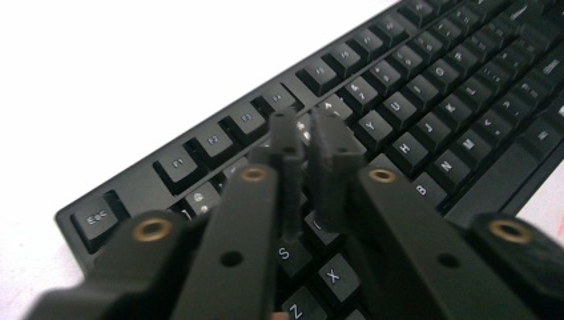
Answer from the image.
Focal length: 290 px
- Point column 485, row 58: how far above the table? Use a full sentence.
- Point column 485, row 58 is 0.02 metres above the table.
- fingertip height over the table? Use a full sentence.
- The fingertips are 0.04 metres off the table.
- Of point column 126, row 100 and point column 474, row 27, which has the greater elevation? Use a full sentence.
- The one that's higher is point column 474, row 27.
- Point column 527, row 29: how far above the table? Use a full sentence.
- Point column 527, row 29 is 0.02 metres above the table.
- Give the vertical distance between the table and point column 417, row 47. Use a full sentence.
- Measured up from the table, point column 417, row 47 is at 0.02 metres.
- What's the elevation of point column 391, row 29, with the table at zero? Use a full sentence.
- Point column 391, row 29 is 0.02 metres above the table.
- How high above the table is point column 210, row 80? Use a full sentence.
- Relative to the table, the height of point column 210, row 80 is 0.00 metres.
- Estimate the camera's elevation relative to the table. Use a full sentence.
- The camera is 0.14 metres above the table.
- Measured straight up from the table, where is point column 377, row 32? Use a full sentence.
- Measured up from the table, point column 377, row 32 is at 0.02 metres.
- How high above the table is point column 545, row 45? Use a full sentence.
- Point column 545, row 45 is 0.02 metres above the table.
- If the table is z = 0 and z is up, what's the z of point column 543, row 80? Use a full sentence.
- Relative to the table, the height of point column 543, row 80 is 0.02 metres.
